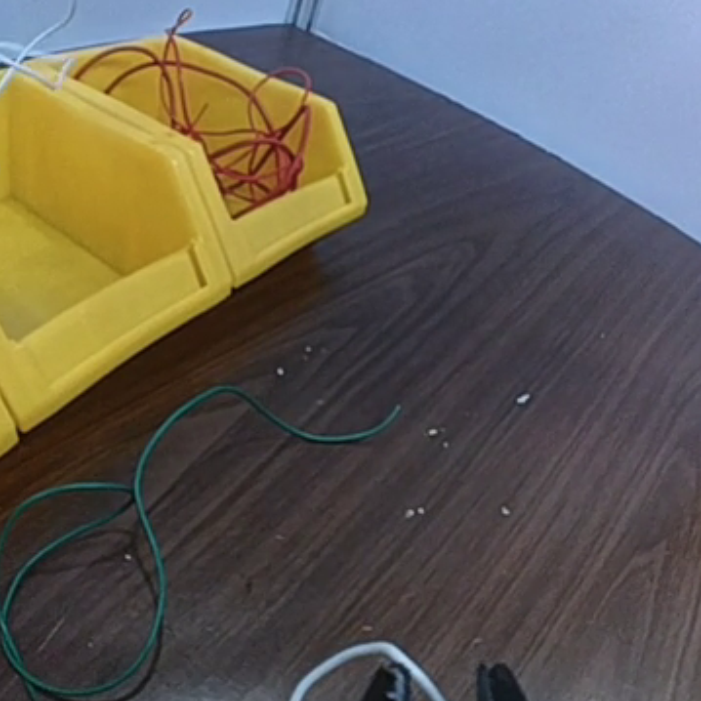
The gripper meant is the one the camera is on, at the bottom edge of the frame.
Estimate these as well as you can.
Input: Determine if the end effector, advanced 5 inches along its pointing direction, would still be short of the yellow divided tray seen at (84, 252). Reply YES or NO.
Output: YES
Input: What is the two-direction offset between the gripper axis and the yellow divided tray seen at (84, 252), in inches?
Output: 7.4 inches left, then 0.3 inches up
